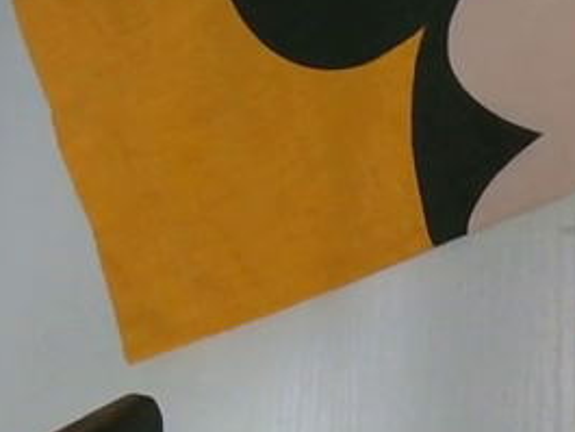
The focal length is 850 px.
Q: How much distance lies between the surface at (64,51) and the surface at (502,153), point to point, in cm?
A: 24.0 centimeters.
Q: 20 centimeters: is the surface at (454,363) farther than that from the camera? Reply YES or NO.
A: YES.
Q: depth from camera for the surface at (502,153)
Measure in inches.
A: 13.3 inches.
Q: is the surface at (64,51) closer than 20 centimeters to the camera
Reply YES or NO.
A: NO.
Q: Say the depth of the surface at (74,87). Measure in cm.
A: 45.8 centimeters.
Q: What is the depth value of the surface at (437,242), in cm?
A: 35.1 centimeters.
